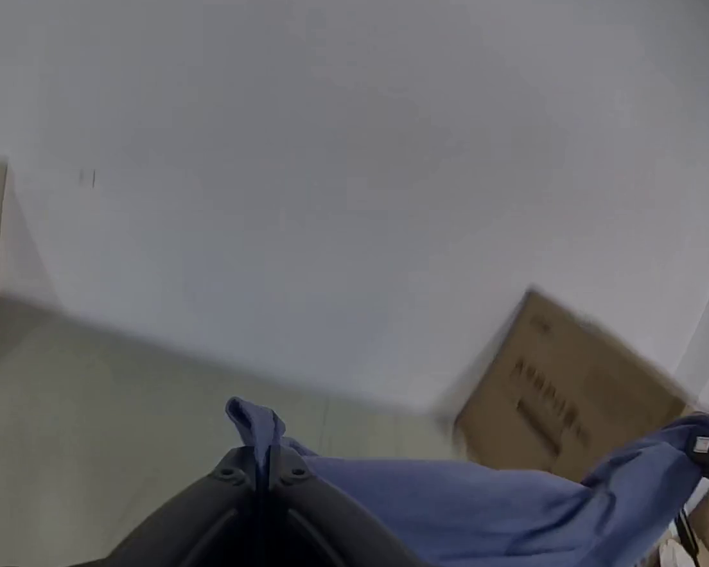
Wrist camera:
**Question:** i need the depth for the point at column 54, row 288
Use cm. Reply in plain English.
**Answer:** From where the picture was taken, the point at column 54, row 288 is about 73.2 centimetres away.

**Question:** In this picture, how far from the camera is the point at column 203, row 93? Use cm. Reply in plain English.
**Answer:** The z-distance from the camera to the point at column 203, row 93 is 68.8 centimetres.

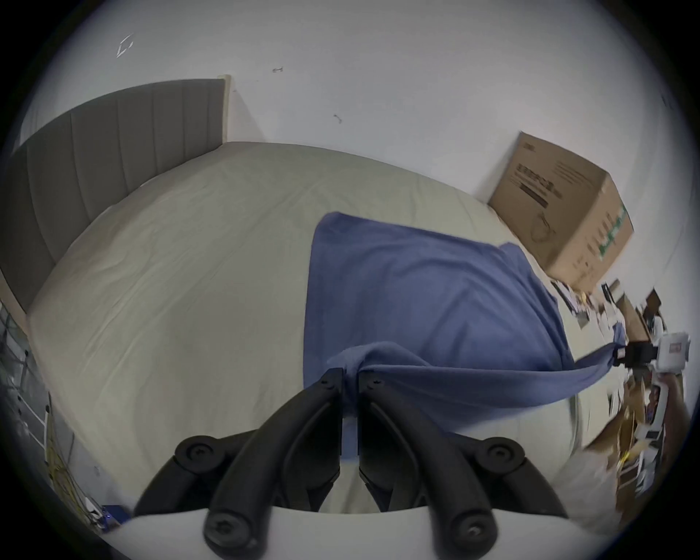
**Question:** i need the depth for the point at column 334, row 168
Use cm. Reply in plain English.
**Answer:** From where the picture was taken, the point at column 334, row 168 is about 64.7 centimetres away.

**Question:** In this picture, how far from the camera is the point at column 445, row 259? Use cm. Reply in plain English.
**Answer:** The z-distance from the camera to the point at column 445, row 259 is 37.1 centimetres.

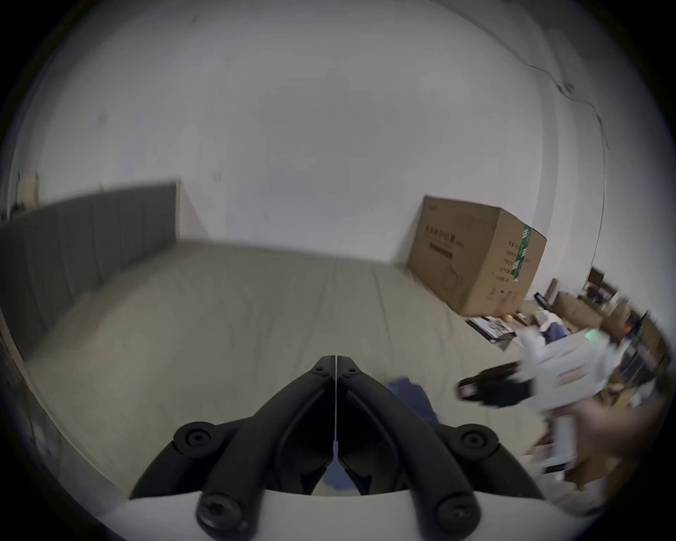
**Question:** i need the depth for the point at column 351, row 167
Use cm. Reply in plain English.
**Answer:** From where the picture was taken, the point at column 351, row 167 is about 102.4 centimetres away.

**Question:** In this picture, how far from the camera is the point at column 356, row 354? Use cm. Reply in plain English.
**Answer:** The z-distance from the camera to the point at column 356, row 354 is 45.7 centimetres.

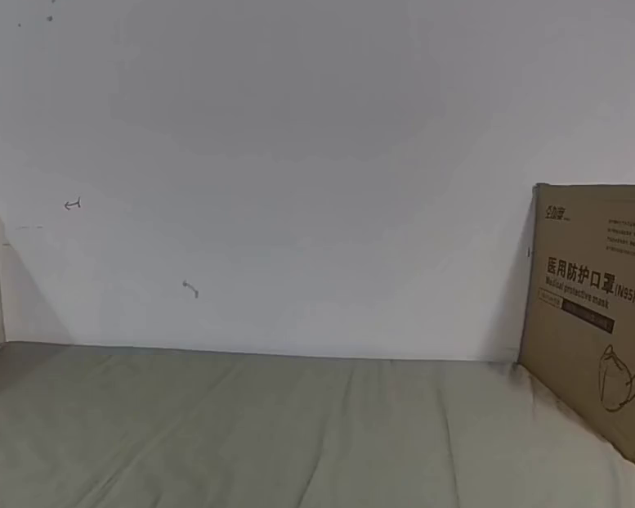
**Question:** i need the depth for the point at column 98, row 358
Use cm. Reply in plain English.
**Answer:** From where the picture was taken, the point at column 98, row 358 is about 105.5 centimetres away.

**Question:** In this picture, how far from the camera is the point at column 284, row 103? Use cm. Reply in plain English.
**Answer:** The z-distance from the camera to the point at column 284, row 103 is 113.8 centimetres.

